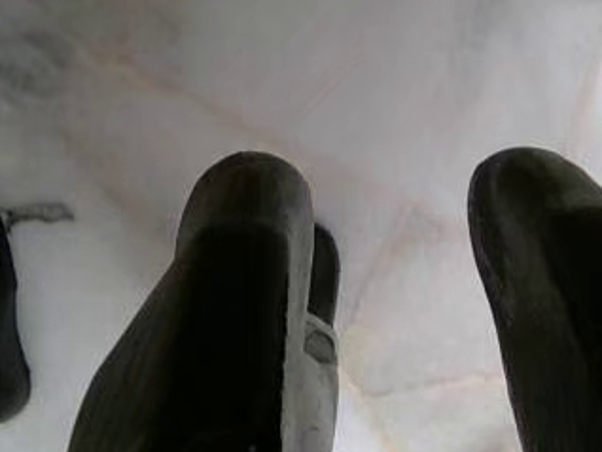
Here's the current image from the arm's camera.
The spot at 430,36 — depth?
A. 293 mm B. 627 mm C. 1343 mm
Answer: B
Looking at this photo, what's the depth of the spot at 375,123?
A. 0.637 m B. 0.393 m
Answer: A
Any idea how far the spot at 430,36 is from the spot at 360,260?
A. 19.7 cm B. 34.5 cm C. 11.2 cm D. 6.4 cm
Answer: A
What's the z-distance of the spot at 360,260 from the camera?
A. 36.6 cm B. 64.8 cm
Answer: B
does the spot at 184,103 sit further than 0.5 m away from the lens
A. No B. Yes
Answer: B
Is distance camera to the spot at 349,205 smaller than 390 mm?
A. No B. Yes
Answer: A
